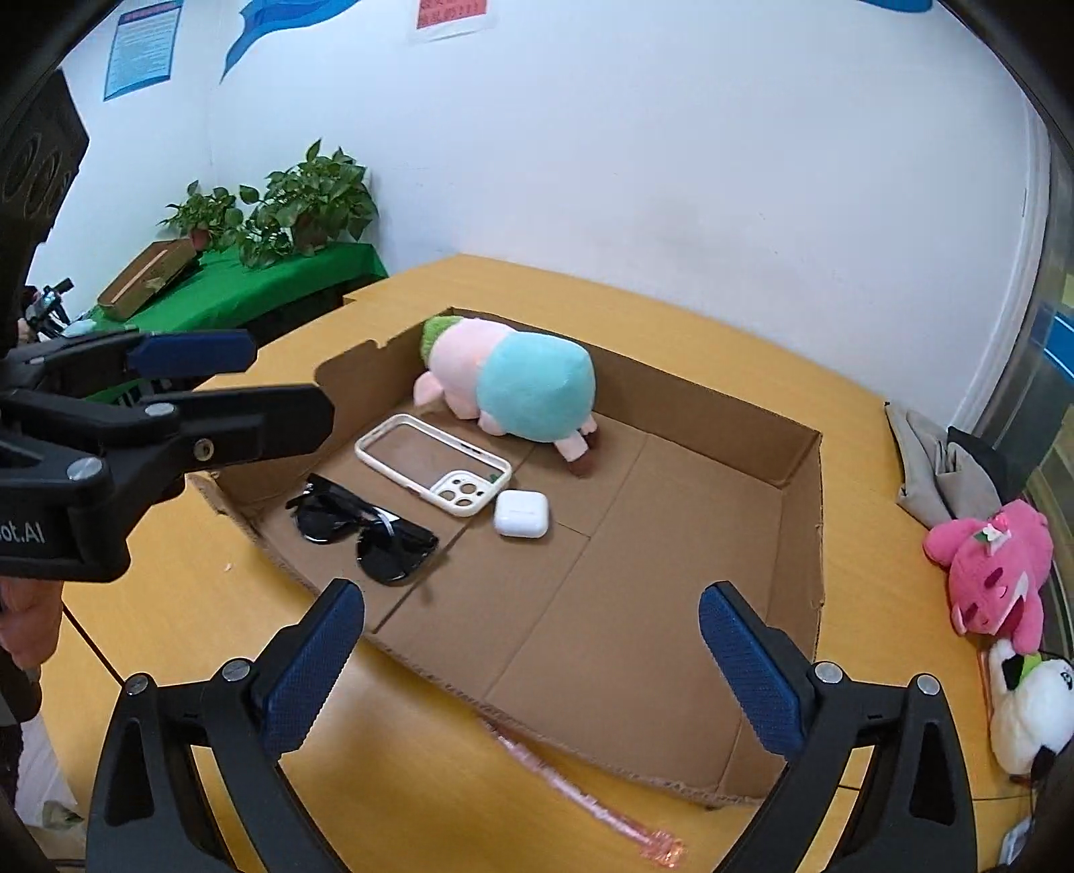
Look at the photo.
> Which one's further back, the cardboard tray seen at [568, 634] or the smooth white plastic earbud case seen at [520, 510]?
The smooth white plastic earbud case is more distant.
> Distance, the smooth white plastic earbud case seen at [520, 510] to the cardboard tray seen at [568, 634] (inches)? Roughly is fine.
Close to 4 in.
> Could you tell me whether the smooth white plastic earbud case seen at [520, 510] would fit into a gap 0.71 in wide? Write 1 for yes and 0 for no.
0
